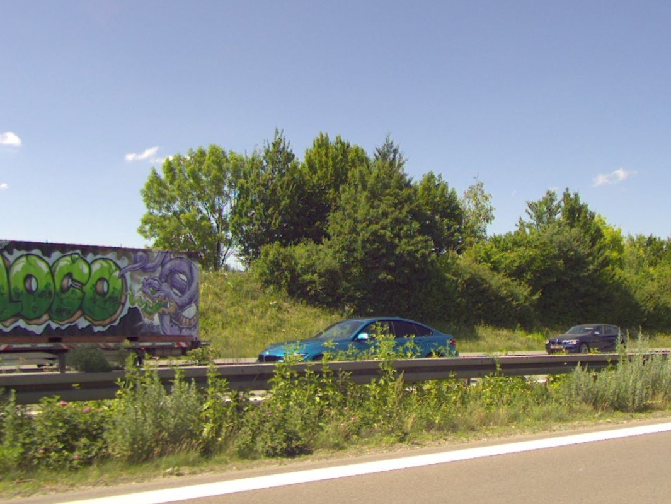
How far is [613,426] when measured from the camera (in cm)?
803

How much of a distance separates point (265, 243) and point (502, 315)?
57.4ft

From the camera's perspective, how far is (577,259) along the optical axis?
4729cm

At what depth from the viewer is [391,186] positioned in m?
39.1

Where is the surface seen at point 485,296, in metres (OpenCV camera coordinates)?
(10.09, 2.92, 42.74)

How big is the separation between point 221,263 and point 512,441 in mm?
13263

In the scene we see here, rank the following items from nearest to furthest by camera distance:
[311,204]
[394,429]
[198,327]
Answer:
[394,429] → [198,327] → [311,204]

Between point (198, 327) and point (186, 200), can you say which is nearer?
point (198, 327)

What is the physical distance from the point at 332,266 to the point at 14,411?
3195 cm

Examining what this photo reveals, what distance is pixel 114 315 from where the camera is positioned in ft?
54.7

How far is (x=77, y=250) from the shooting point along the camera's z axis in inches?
647

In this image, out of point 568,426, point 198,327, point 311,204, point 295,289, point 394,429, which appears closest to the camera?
point 394,429

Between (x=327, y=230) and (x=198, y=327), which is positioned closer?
(x=198, y=327)

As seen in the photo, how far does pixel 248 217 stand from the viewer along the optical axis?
3886cm

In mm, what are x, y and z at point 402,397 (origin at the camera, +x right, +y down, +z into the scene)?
(905, 1895, 8358)

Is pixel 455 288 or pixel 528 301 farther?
pixel 528 301

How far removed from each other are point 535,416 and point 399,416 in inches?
87.7

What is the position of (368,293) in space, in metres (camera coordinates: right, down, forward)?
(1.93, 2.46, 37.75)

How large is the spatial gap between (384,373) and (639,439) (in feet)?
10.1

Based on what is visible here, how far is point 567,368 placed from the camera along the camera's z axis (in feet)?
37.4

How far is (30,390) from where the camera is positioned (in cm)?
590

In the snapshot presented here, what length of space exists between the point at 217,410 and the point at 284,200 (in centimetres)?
3319

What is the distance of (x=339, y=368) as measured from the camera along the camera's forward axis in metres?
7.96
